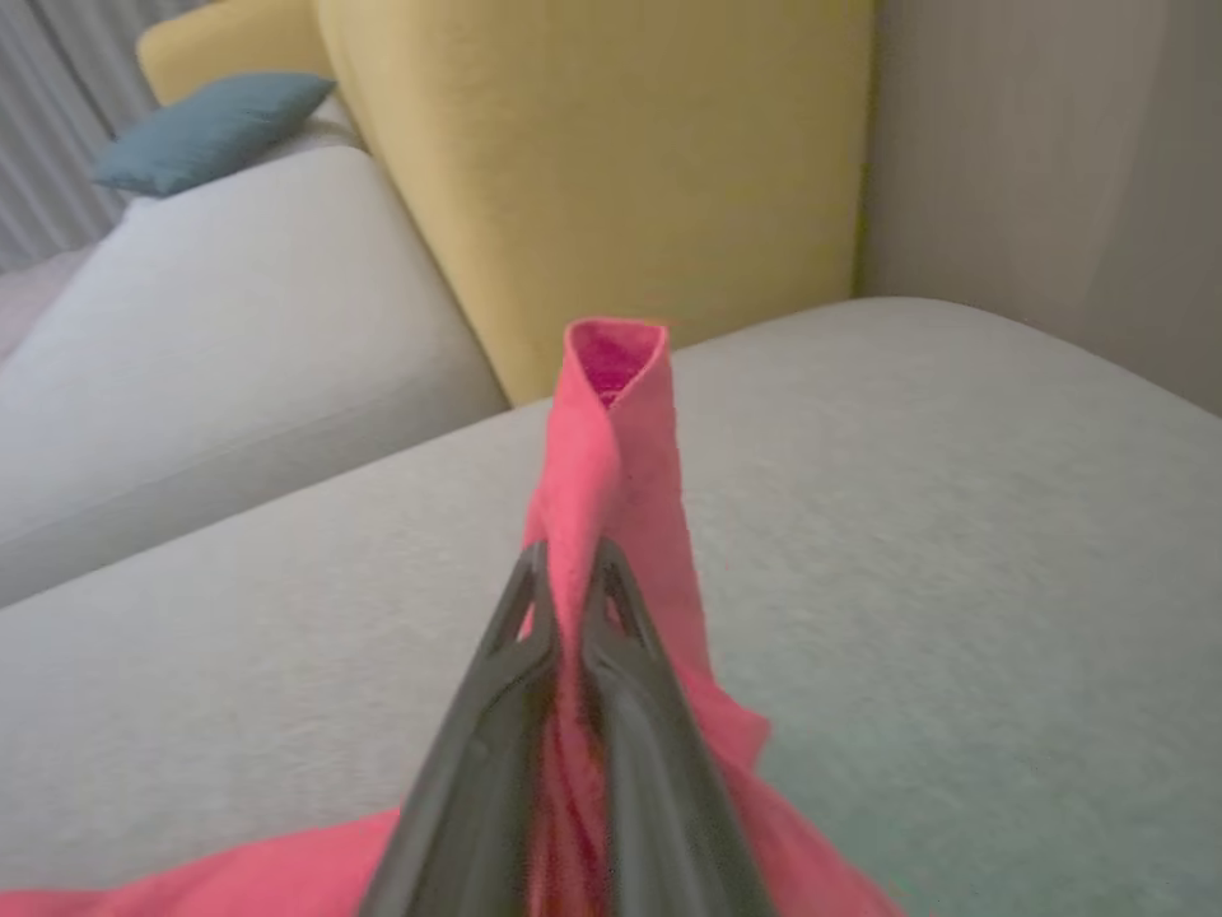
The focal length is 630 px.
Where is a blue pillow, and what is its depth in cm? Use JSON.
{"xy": [197, 142], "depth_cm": 128.8}
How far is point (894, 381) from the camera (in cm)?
32.3
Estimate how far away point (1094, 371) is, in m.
0.312
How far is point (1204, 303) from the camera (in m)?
0.375
